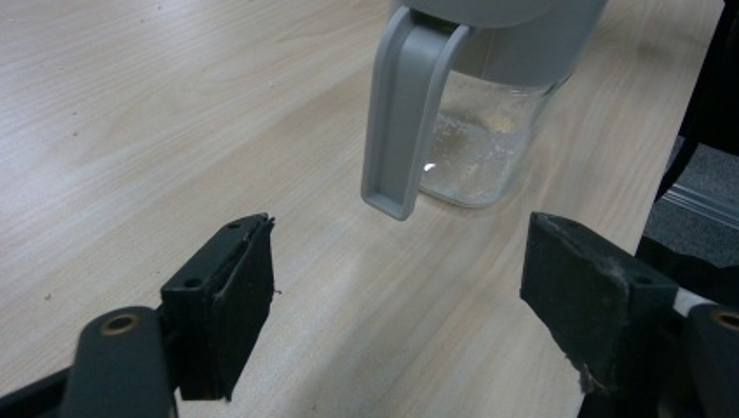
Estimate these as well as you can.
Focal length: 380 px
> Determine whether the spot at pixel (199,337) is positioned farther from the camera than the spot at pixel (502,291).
Nope.
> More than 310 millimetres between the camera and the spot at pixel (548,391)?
Nope.
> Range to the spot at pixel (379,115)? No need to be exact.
127 millimetres.
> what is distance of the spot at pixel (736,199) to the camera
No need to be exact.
1031 millimetres.
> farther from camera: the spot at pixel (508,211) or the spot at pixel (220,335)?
The spot at pixel (508,211).
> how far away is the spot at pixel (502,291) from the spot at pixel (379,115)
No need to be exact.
89 millimetres.
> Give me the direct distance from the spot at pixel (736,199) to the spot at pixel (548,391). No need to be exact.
1305 millimetres.
